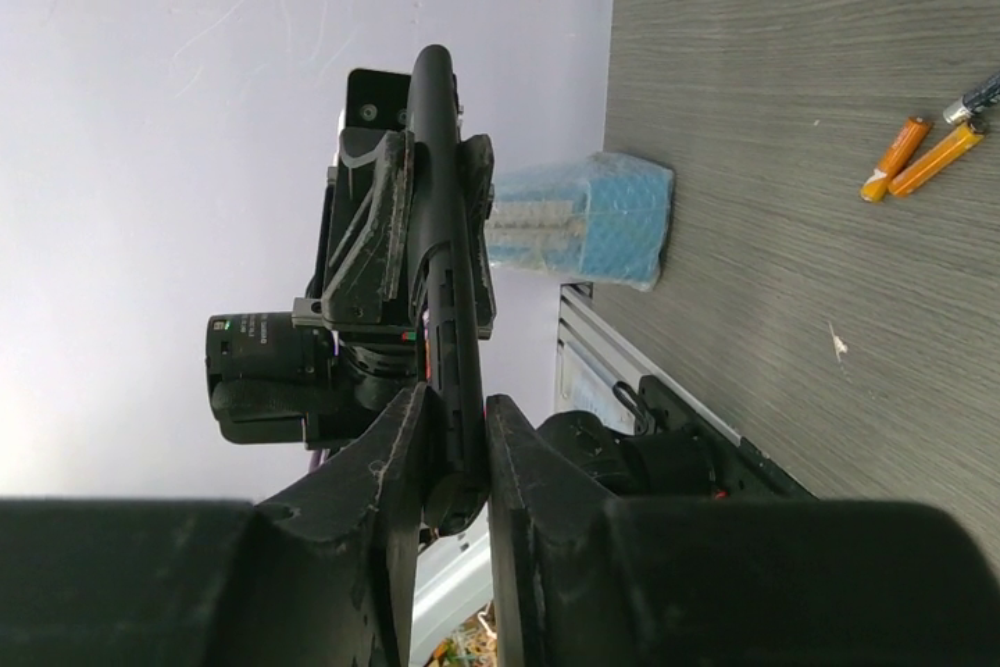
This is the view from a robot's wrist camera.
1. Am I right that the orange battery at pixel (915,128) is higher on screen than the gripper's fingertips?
Yes.
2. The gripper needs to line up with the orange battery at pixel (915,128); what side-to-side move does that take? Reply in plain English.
Estimate: 8.3 inches right.
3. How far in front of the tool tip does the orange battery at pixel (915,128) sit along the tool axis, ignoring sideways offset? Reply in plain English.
It's 6.6 inches.
